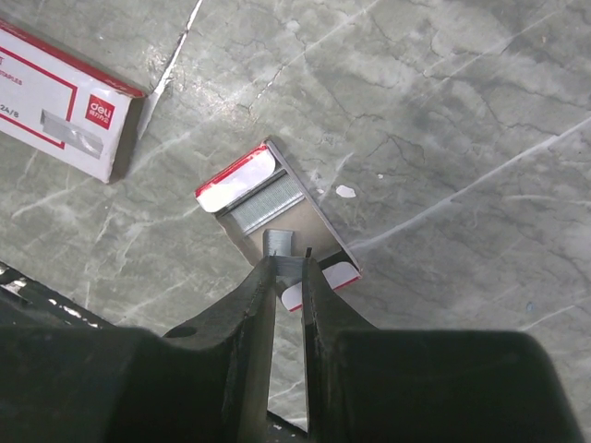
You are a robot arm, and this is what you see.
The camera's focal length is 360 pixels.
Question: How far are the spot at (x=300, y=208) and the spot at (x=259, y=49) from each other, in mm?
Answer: The spot at (x=300, y=208) and the spot at (x=259, y=49) are 63 mm apart.

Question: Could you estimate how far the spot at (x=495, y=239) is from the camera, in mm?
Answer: Relative to the camera, the spot at (x=495, y=239) sits at a depth of 152 mm.

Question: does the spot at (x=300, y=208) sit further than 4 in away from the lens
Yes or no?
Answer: Yes

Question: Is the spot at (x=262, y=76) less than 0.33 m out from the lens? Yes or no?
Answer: Yes

